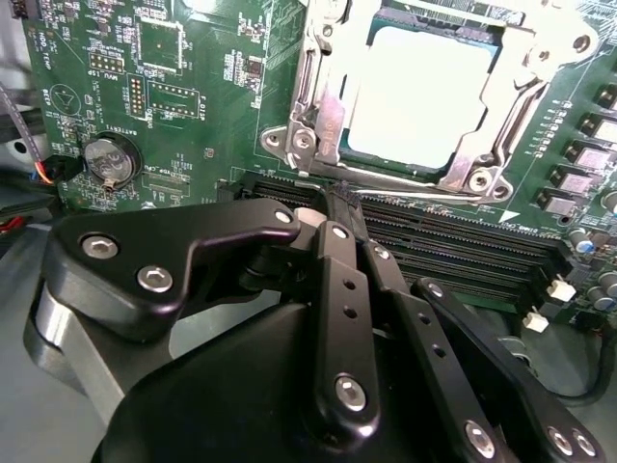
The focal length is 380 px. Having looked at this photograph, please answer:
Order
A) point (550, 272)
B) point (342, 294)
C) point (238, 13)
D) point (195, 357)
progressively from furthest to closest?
1. point (550, 272)
2. point (238, 13)
3. point (342, 294)
4. point (195, 357)

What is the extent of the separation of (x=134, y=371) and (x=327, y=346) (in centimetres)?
3.4

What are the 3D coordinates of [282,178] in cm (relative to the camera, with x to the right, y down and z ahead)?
(-1.0, -2.1, 16.1)

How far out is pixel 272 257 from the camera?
10.9cm

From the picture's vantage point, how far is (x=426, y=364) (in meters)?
0.079

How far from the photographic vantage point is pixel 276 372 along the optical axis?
0.228 feet

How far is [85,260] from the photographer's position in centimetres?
6.8

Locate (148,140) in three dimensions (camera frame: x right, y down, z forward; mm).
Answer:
(-66, -37, 158)

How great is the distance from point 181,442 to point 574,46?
0.153 m

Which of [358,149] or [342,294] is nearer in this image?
[342,294]

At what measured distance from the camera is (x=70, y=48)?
0.140 metres

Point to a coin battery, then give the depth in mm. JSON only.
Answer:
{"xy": [107, 160], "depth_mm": 158}

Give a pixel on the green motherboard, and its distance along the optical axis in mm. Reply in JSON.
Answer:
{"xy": [193, 95], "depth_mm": 145}

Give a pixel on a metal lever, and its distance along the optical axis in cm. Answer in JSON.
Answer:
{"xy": [309, 85], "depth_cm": 13.3}

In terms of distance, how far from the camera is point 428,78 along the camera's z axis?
0.413 ft

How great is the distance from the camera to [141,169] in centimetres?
16.6

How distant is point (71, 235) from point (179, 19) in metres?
0.094

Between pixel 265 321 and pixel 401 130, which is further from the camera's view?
pixel 401 130

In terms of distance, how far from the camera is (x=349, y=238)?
0.119 meters

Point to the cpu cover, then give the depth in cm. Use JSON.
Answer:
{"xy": [501, 146], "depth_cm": 13.9}

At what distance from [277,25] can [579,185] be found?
126mm
